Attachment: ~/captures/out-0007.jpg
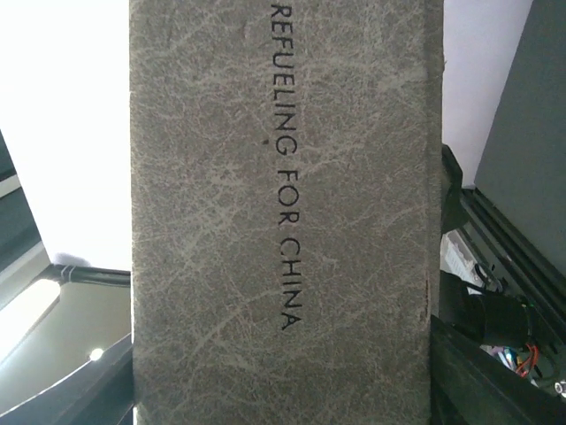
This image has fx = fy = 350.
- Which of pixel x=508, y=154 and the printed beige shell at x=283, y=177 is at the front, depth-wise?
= printed beige shell at x=283, y=177
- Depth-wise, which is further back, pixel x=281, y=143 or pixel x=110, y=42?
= pixel x=110, y=42
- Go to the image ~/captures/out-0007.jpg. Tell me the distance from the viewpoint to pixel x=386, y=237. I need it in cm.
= 6.7
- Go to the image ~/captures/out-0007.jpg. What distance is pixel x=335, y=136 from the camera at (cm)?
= 6.4
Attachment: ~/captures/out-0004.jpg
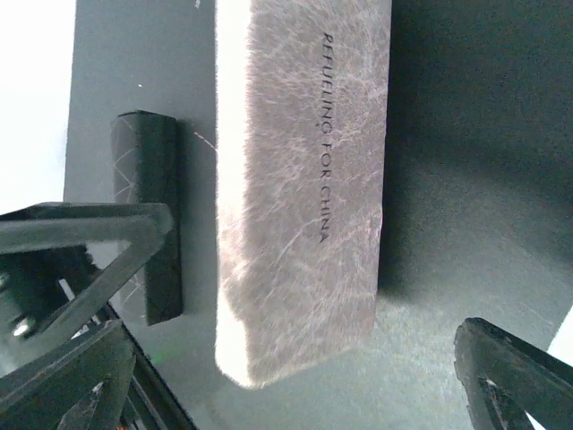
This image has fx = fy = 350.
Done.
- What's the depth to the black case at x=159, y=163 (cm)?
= 26.6
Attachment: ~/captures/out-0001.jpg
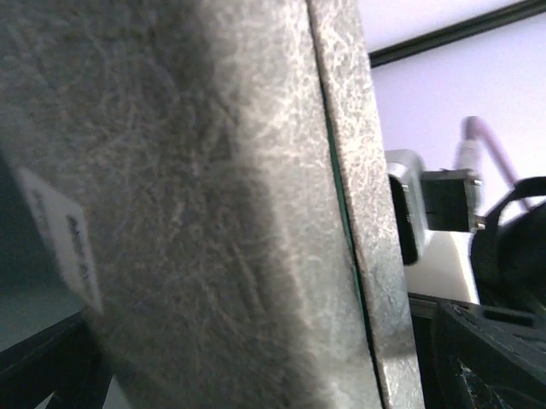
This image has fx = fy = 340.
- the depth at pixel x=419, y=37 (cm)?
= 78.2
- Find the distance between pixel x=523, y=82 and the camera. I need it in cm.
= 70.6
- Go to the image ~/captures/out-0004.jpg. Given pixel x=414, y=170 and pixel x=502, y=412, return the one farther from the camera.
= pixel x=414, y=170
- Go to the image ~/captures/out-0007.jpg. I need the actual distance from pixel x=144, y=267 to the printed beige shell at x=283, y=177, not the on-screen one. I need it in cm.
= 3.1
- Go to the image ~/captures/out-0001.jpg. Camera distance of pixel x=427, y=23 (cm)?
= 75.3
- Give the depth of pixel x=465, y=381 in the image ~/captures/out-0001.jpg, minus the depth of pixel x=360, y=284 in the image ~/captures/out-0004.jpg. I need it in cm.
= -5.4
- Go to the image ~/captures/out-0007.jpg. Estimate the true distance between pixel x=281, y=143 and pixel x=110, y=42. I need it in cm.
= 60.9
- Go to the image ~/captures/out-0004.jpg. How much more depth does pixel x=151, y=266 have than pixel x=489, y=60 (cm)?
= 14.2
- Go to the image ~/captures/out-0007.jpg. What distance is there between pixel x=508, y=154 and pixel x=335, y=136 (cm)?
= 57.0
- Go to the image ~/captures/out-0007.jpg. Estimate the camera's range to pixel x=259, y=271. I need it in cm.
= 6.6
